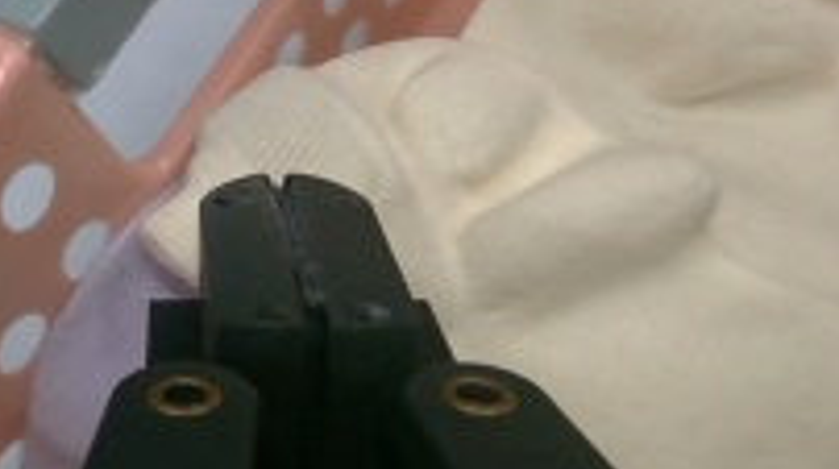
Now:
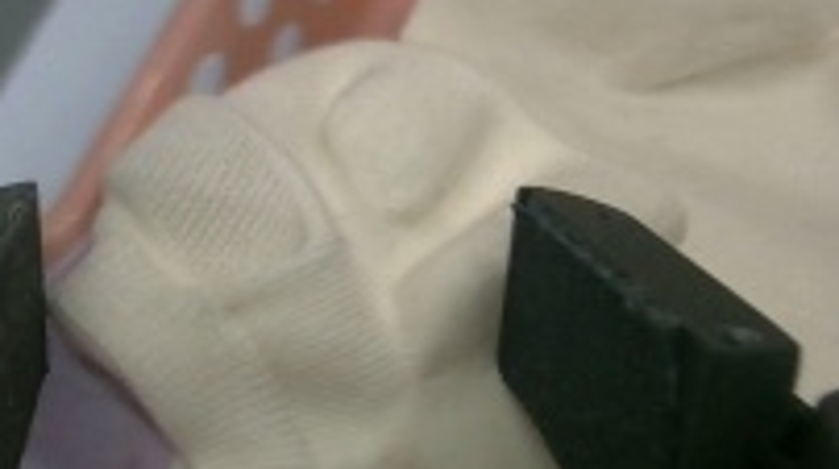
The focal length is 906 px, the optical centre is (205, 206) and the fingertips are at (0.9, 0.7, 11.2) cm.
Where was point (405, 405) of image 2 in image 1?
[467, 330]
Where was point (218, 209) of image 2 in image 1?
[299, 158]
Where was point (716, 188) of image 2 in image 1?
[741, 183]
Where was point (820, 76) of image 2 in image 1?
[832, 99]
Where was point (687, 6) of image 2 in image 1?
[716, 27]
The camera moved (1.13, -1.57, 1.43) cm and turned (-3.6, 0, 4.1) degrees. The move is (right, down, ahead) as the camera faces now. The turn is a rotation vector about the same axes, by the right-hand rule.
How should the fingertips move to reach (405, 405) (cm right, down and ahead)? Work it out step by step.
Same point in image 1: (467, 330)
Lens distortion: small
Without the rotation = (467, 330) rotated by (3.6, 0, -4.1) degrees = (472, 254)
Parallax in y = 254 - 405 = -151 px
Pixels from centre = 254 - 206 = 48 px
Depth = (focal length · move down - pixels from centre · move ahead) / parallax = (906 · (-1.57) - 48 · 1.43) / (-151) = (-1422.42 - 68.64) / (-151) = -1491.06 / (-151) = 9.9 cm
Right of the camera = (x - centre x) · depth / focal length = (405 - 205) · 9.9 / 906 = 2.2 cm
Down from the camera = (y - centre y) · depth / focal length = (405 - 206) · 9.9 / 906 = 2.2 cm
From the fingertips = (right, down, depth) - fingertips = (2.2, 2.2, 9.9) - (0.9, 0.7, 11.2) = (1.3, 1.5, -1.3) cm
Is that point where the fingertips would close? maybe
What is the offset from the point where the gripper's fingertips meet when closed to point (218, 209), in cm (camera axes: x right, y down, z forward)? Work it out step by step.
Same point in image 1: (299, 158)
Lens distortion: small
Without the rotation = (299, 158) rotated by (3.6, 0, -4.1) degrees = (294, 94)
Parallax in y = 94 - 209 = -115 px
Pixels from centre = 94 - 206 = -112 px
Depth = (focal length · move down - pixels from centre · move ahead) / parallax = (906 · (-1.57) - (-112) · 1.43) / (-115) = (-1422.42 - (-160.16)) / (-115) = -1262.26 / (-115) = 11.0 cm
Right of the camera = (x - centre x) · depth / focal length = (218 - 205) · 11.0 / 906 = 0.2 cm
Down from the camera = (y - centre y) · depth / focal length = (209 - 206) · 11.0 / 906 = 0.0 cm
From the fingertips = (right, down, depth) - fingertips = (0.2, 0.0, 11.0) - (0.9, 0.7, 11.2) = (-0.7, -0.7, -0.2) cm
Is that point where the fingertips would close? yes
